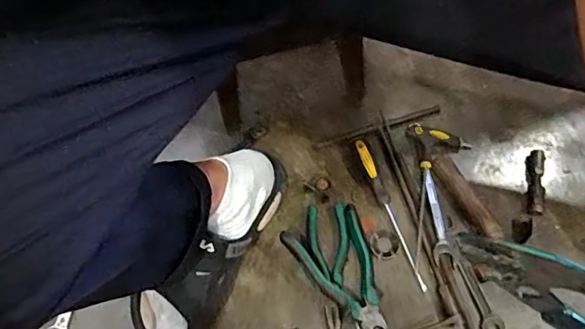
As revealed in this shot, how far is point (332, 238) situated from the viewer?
72.0cm

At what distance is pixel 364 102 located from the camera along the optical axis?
789mm

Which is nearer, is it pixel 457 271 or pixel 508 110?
pixel 457 271

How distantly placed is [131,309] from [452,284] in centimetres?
41.2

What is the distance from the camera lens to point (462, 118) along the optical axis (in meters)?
0.797

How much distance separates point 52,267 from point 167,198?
0.151 metres

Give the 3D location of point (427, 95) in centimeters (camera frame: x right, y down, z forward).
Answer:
(21.5, -10.9, 80.9)

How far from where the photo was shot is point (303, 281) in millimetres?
704

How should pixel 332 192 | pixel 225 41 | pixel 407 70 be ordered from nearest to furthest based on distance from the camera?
pixel 225 41
pixel 332 192
pixel 407 70

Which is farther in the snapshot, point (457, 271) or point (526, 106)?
point (526, 106)

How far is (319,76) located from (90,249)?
1.666 ft

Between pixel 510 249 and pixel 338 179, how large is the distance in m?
0.477

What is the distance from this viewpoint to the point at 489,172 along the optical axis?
0.760 meters

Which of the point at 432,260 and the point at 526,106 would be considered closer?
the point at 432,260

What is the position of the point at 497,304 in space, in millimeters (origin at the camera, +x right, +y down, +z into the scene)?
(263, 178, 668)

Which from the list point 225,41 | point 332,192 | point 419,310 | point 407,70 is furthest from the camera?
point 407,70

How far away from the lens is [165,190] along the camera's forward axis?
51.2cm

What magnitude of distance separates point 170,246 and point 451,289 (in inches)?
14.40

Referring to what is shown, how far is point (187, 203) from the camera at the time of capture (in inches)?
20.95

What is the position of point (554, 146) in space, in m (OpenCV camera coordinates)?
(0.388, -0.026, 0.752)

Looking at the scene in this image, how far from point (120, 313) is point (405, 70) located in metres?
0.549

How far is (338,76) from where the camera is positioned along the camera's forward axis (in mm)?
819

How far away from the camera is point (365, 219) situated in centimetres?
72.4
